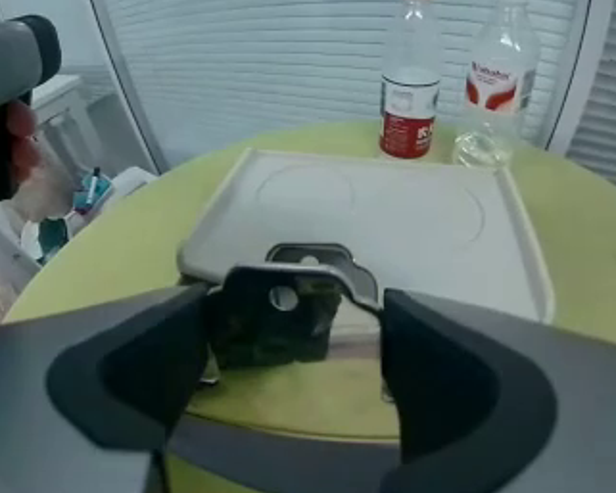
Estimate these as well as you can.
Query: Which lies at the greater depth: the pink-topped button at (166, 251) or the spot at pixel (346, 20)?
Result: not found
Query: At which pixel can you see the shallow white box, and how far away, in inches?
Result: (405, 217), 9.0 in
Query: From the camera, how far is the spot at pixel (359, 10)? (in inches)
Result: approx. 14.0 in
